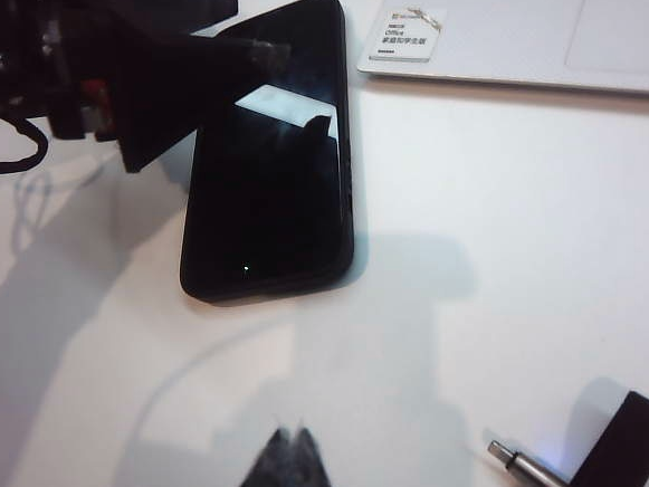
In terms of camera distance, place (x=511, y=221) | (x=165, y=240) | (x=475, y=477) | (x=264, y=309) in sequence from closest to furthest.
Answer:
(x=475, y=477)
(x=511, y=221)
(x=264, y=309)
(x=165, y=240)

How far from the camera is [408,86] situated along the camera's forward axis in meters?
0.232

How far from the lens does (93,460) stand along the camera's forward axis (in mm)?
220

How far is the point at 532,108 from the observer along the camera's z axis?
0.202 meters

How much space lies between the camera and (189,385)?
0.216 m

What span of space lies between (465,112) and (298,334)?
0.382ft

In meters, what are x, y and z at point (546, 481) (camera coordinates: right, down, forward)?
(0.063, 0.067, 0.143)

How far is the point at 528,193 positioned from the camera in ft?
0.620

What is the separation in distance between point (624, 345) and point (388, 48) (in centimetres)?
16.0

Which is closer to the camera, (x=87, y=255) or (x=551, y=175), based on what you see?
(x=551, y=175)

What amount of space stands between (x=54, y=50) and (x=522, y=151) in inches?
6.72

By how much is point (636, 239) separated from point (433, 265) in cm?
6.8

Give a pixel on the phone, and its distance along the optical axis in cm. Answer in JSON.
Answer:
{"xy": [269, 189], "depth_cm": 22.8}

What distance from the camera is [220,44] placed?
20.0 cm

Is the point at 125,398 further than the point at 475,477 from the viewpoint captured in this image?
Yes

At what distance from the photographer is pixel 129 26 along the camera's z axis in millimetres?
174

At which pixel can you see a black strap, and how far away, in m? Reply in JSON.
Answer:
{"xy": [627, 446], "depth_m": 0.139}

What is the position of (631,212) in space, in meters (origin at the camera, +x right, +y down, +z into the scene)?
(0.105, -0.010, 0.172)

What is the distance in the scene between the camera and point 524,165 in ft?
0.636
